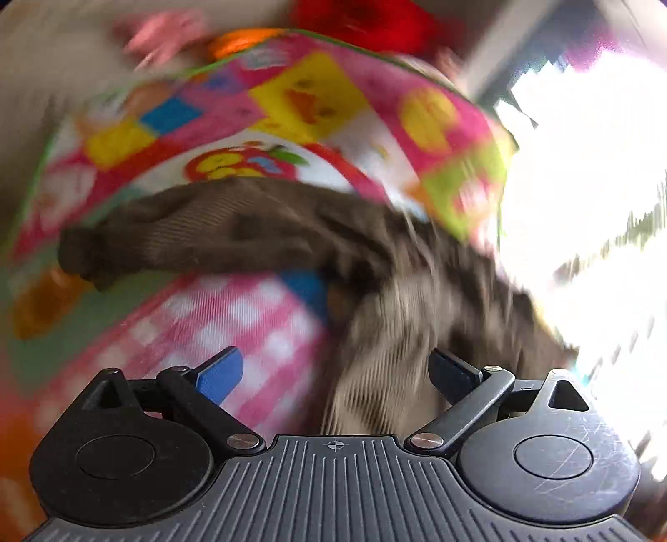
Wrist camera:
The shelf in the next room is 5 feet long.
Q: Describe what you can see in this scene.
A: A crumpled dark brown ribbed garment lies on a colourful cloth or mat printed with patchwork squares and cartoon pictures. The black and grey jaws of a gripper reach in from the bottom, and there are blurry red, pink and orange things at the top. Very bright light washes out the right side.
Q: Checking: how far is point (100,170) from point (597,249)? Round it.
A: The distance is about 2.2m.
Q: Estimate the distance that separates the mat located at (308,95) and point (562,299). Round it.
A: 2.1m or so.
Q: Tell which is farther away: the mat located at (308,95) or point (100,170).
A: The farther one is the mat located at (308,95).
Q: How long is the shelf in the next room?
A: The shelf in the next room is 5 feet long.
Q: Is the camera more than 3m away from point (530,272)? (yes/no)
A: No.
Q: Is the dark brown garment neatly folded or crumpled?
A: Crumpled
